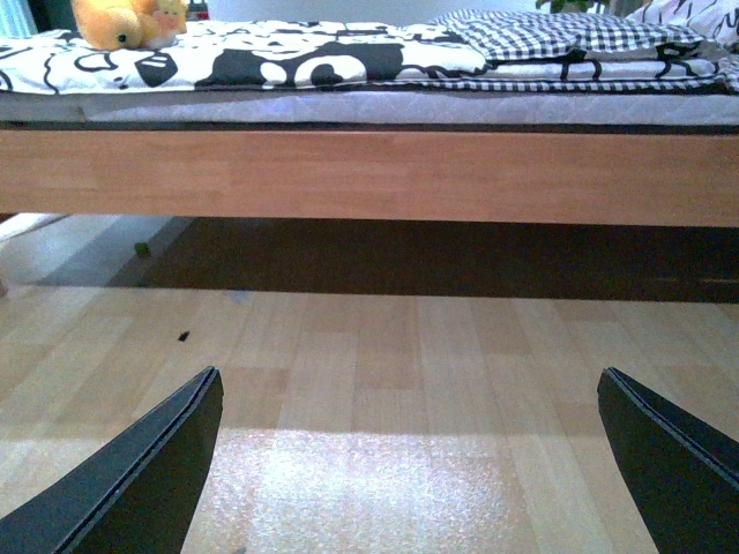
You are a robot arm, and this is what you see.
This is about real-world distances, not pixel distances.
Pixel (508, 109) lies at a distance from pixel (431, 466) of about 61.8 cm.
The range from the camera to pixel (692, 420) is 8.2 cm.
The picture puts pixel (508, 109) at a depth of 80.8 cm.
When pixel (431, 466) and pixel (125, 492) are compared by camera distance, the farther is pixel (431, 466).
